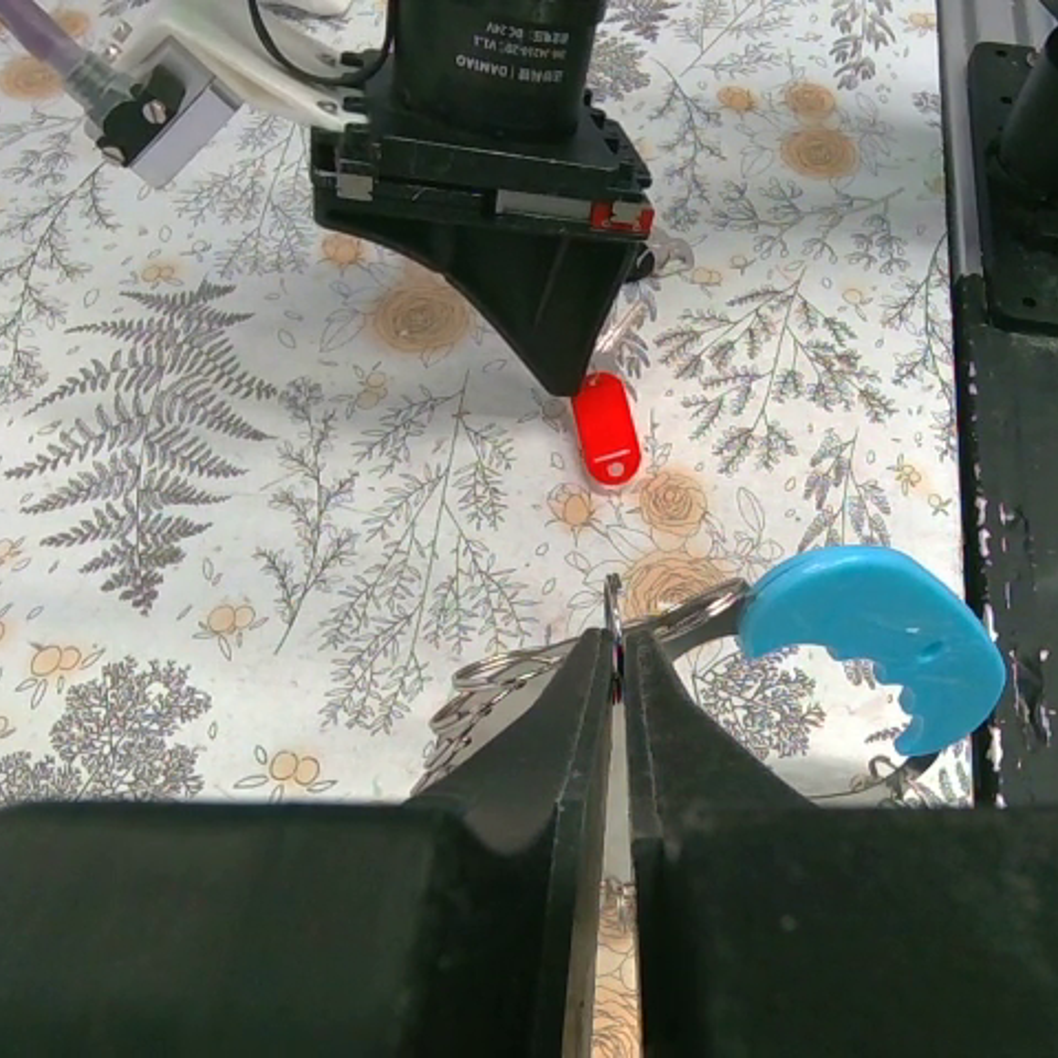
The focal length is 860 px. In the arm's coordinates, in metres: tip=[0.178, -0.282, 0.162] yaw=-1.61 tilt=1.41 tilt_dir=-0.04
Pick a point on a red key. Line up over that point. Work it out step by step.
Red key: at (602, 417)
Spot straight below the gripper: (608, 827)
Gap right in the picture ~ -0.005 m
Gap up in the picture ~ 0.149 m
Picture right, in the arm's axes = (cos(yaw), sin(yaw)) = (cos(-1.61), sin(-1.61)) = (-0.039, -0.999)
Picture up, in the arm's axes = (-sin(yaw), cos(yaw)) = (0.999, -0.039)
Move = gap right * picture right + gap up * picture up = -0.005 * (-0.039, -0.999) + 0.149 * (0.999, -0.039) = (0.149, -0.001) m
New position = tip + move = (0.178, -0.282) + (0.149, -0.001) = (0.327, -0.283) m
Distance to move = sqrt(0.149**2 + (-0.001)**2) = 0.149 m
Lined up to begin with (within 0.02 m)? 0.149 >= 0.02, so no
